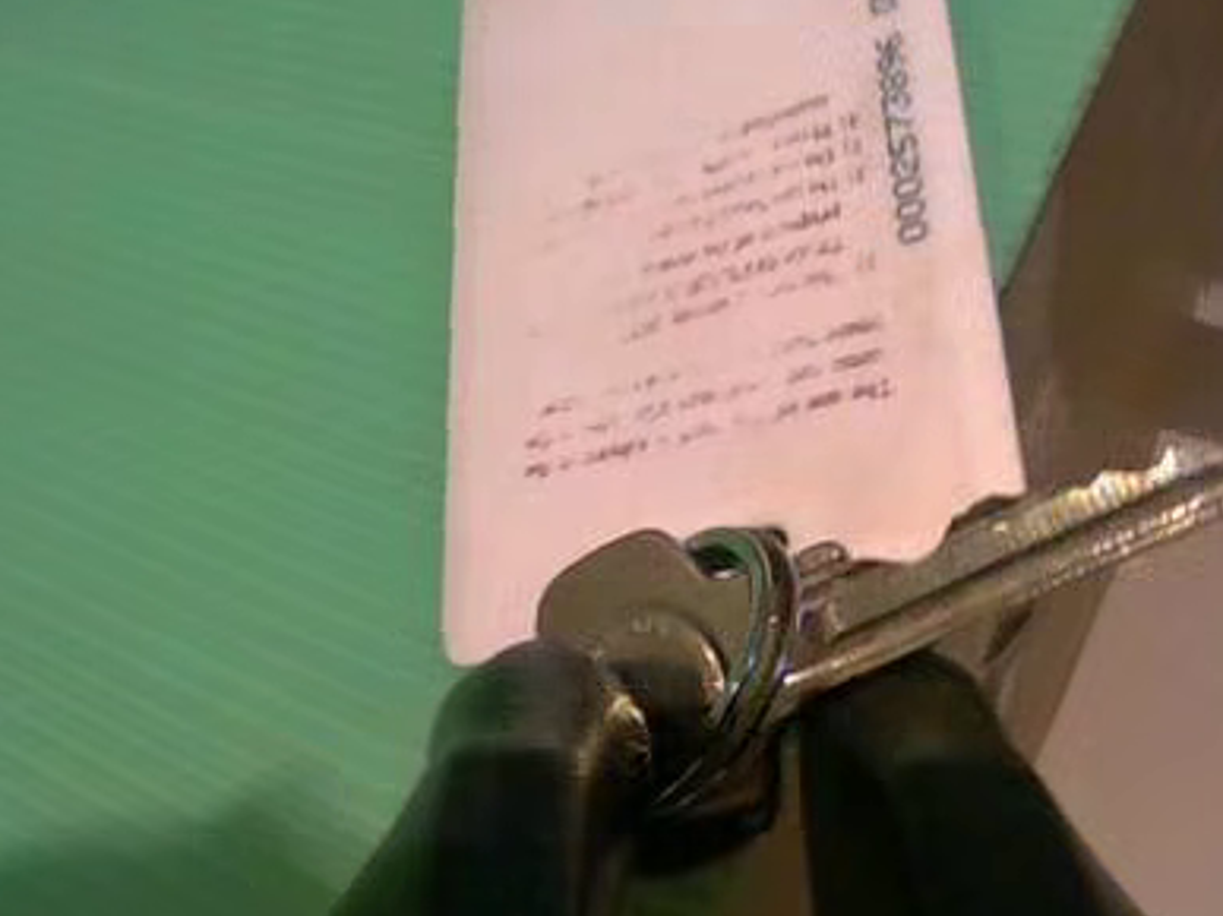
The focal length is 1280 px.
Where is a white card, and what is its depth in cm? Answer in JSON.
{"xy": [690, 235], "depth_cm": 13.5}
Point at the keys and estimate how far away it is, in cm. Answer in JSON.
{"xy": [854, 598], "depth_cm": 10.0}
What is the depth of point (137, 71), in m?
0.193
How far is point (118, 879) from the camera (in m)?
0.132
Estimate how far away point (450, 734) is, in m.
0.083
